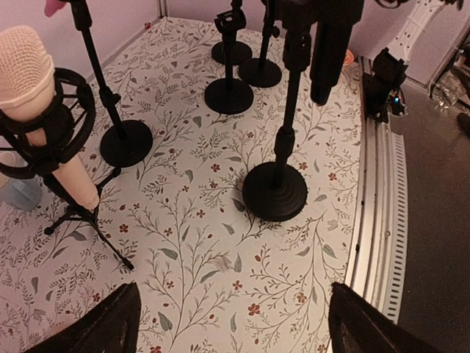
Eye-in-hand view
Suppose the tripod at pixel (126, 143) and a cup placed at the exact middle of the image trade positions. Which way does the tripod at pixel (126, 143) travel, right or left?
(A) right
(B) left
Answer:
(A)
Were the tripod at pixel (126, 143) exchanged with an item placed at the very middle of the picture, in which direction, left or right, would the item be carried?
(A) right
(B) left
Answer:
(B)
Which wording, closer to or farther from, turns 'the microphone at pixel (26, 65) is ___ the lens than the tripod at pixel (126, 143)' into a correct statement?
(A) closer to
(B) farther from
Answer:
(A)
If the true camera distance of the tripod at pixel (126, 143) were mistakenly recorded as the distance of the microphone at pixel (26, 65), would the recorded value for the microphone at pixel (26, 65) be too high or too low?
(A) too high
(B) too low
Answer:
(A)
